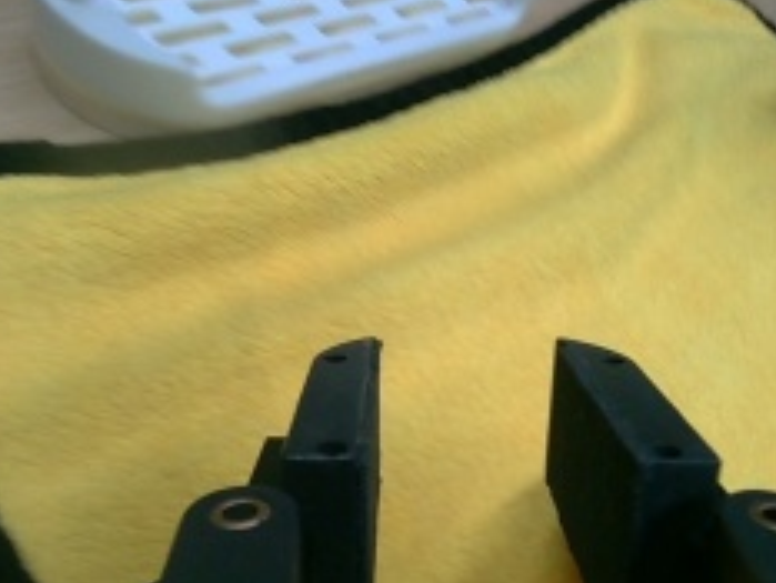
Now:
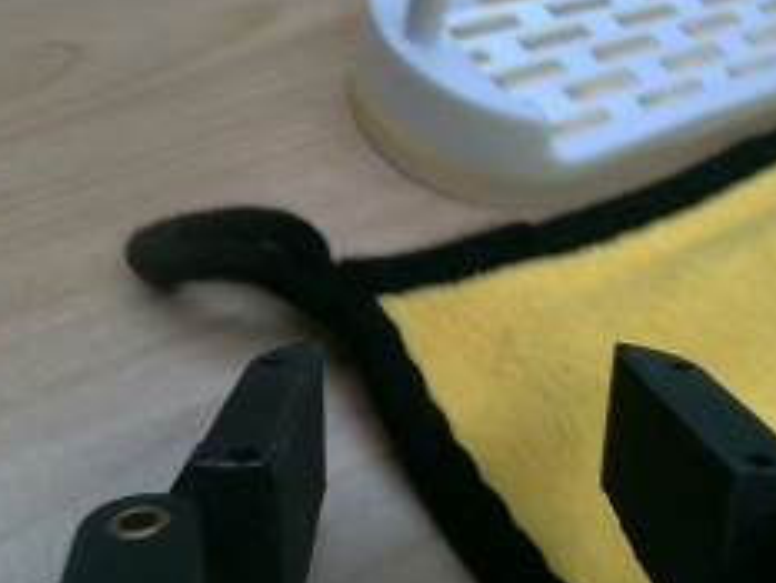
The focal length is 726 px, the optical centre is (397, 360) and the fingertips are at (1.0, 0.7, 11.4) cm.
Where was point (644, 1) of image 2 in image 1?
out of view
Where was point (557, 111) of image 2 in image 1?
[217, 65]
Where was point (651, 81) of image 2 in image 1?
[307, 43]
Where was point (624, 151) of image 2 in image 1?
[274, 98]
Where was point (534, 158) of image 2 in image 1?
[185, 102]
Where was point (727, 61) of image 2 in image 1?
[378, 29]
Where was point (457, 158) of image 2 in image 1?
[121, 102]
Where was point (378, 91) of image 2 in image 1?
[45, 42]
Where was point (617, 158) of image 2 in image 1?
[268, 104]
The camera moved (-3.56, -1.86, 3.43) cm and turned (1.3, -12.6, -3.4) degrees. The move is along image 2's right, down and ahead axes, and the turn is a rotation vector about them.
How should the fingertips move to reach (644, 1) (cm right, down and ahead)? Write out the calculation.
Same point in image 1: out of view, so can't triangulate
Depth ≈ 19.1 cm
Right of the camera = (x − centre x) × depth ÷ focal length = (644 − 397) × 19.1 ÷ 726 = 6.5 cm
Down from the camera = (y − centre y) × depth ÷ focal length = (1 − 360) × 19.1 ÷ 726 = -9.4 cm
Offset = (right, down, depth) − fingertips = (6.5, -9.4, 19.1) − (1.0, 0.7, 11.4) = (5.5, -10.1, 7.7) cm
Would closing now pinch that exact spot? no
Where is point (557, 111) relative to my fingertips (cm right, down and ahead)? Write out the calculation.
Same point in image 1: (217, 65)
Lens distortion: small
With the camera's turn undone = (217, 65) rotated by (-1.3, 12.6, 3.4) degrees = (397, 86)
Parallax in x = 397 − 557 = -160 px
Pixels from centre = 397 − 397 = 0 px
Depth = (focal length × move right − pixels from centre × move ahead) ÷ parallax = (726 × (-3.56) − 0 × 3.43) ÷ (-160) = (-2584.56 − 0) ÷ (-160) = -2584.56 ÷ (-160) = 16.2 cm
Right of the camera = (x − centre x) × depth ÷ focal length = (557 − 397) × 16.2 ÷ 726 = 3.6 cm
Down from the camera = (y − centre y) × depth ÷ focal length = (111 − 360) × 16.2 ÷ 726 = -5.6 cm
Offset = (right, down, depth) − fingertips = (3.6, -5.6, 16.2) − (1.0, 0.7, 11.4) = (2.6, -6.3, 4.8) cm
Would closing now pinch that exact spot? no
